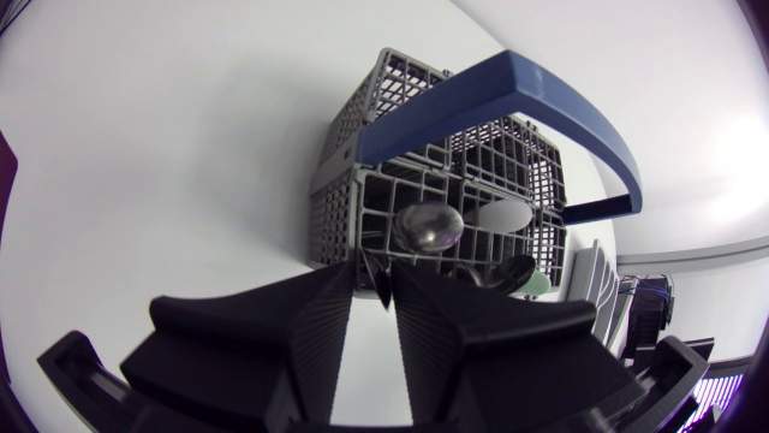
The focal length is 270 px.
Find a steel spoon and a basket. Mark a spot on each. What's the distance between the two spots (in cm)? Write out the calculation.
Steel spoon: at (429, 226), depth: about 12.2 cm
Basket: at (349, 206), depth: about 12.9 cm
Gap across the image: about 3.8 cm
Depth gap = 12.9 - 12.2 = 0.7 cm
Straight-line distance = sqrt(gap across the image^2 + depth gap^2) = sqrt(3.8^2 + 0.7^2) = 3.9 cm
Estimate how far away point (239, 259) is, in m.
0.206
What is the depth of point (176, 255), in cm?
18.1
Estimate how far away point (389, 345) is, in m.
0.252
